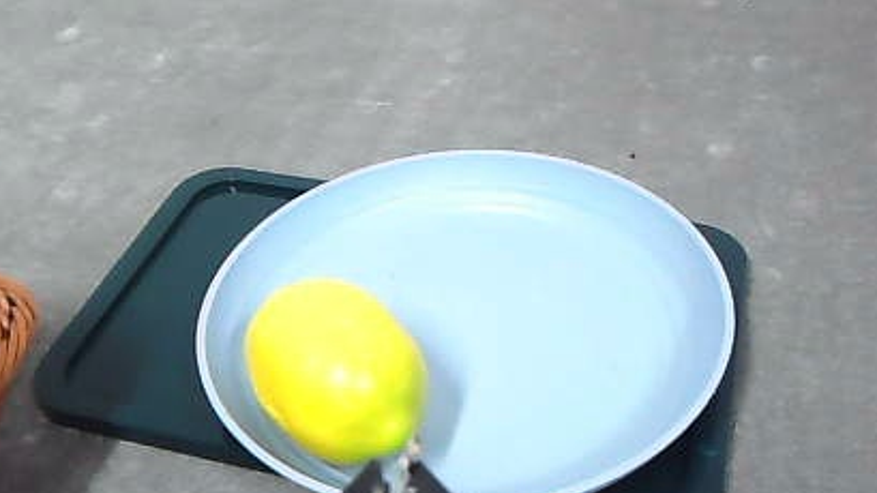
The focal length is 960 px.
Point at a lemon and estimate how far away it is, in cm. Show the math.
Pixel: (337, 367)
Edge pixels: (265, 300), (408, 442)
Apparent size = sqrt((408 - 265)^2 + (442 - 300)^2) = 202 px
Physical size: about 7.0 cm
Distance from the camera = focal length * physical size / apparent size = 960 * 7.0 / 202 = 33.3 cm
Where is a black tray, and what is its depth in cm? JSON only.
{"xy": [116, 376], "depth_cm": 39.2}
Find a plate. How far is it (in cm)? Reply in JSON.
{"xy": [565, 303], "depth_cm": 38.6}
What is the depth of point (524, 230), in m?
0.41
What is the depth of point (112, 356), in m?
0.40
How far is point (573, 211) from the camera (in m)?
0.41
